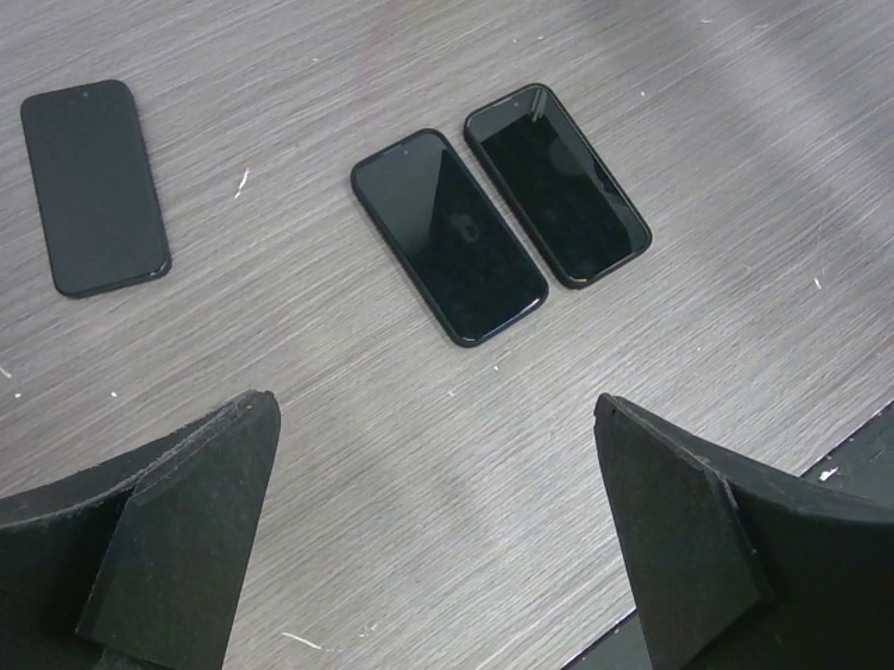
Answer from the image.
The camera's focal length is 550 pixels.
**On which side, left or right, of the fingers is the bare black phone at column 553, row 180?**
right

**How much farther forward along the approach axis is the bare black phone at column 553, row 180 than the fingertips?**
25.0cm

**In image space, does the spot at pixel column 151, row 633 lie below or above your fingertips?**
below

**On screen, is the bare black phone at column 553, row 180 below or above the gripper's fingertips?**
above

